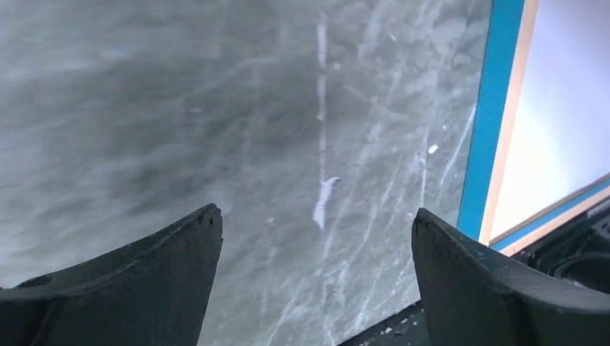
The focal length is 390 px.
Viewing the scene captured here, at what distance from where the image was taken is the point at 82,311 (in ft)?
0.228

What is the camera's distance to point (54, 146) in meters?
0.139

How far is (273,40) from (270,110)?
30mm

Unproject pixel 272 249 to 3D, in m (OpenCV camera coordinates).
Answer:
(-0.017, 0.040, 0.208)

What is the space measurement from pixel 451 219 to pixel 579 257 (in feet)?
0.794

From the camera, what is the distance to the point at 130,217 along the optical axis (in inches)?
6.40

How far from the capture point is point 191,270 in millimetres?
119

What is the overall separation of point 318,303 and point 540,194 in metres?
0.247

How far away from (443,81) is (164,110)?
0.159 meters

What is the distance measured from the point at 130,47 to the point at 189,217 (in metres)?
0.064

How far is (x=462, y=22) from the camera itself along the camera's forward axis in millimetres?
215

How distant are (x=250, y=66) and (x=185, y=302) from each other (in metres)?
0.096

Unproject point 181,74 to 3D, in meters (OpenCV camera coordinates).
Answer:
(-0.047, -0.038, 0.151)

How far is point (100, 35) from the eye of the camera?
0.436ft

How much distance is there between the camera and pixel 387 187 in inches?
9.32

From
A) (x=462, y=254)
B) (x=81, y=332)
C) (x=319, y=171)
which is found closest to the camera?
(x=81, y=332)

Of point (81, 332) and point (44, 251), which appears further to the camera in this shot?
point (44, 251)

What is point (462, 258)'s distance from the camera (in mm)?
92

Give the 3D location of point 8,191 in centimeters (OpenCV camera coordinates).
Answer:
(-10.1, 0.6, 13.8)

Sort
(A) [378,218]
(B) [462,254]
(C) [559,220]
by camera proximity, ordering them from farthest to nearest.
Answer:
1. (C) [559,220]
2. (A) [378,218]
3. (B) [462,254]

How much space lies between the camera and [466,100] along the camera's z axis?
243 mm

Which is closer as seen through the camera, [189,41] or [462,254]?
[462,254]

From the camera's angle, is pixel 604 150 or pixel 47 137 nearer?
pixel 47 137
